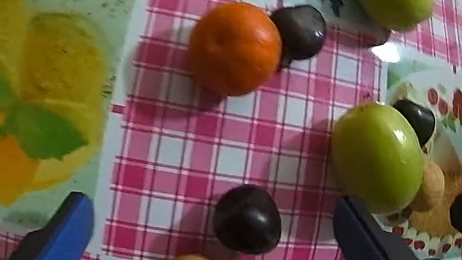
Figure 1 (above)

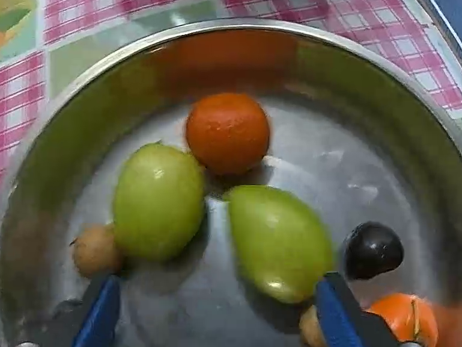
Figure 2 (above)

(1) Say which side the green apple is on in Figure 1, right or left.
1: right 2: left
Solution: 1: right
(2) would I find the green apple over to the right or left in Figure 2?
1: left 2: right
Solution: 1: left
